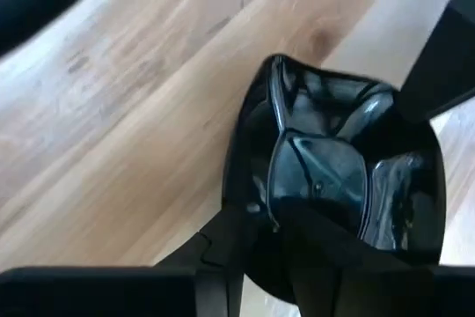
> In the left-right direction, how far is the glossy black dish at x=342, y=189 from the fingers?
Right 2.7 cm.
